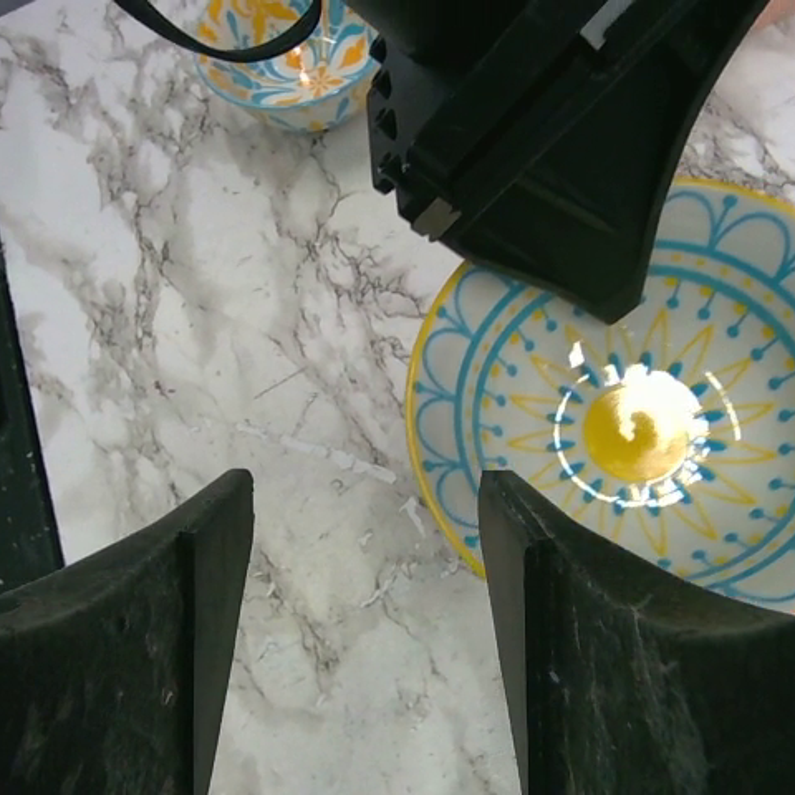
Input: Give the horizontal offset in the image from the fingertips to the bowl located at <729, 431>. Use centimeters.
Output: Right by 10.7 centimeters
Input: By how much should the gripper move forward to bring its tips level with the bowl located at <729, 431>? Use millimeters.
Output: About 33 millimeters
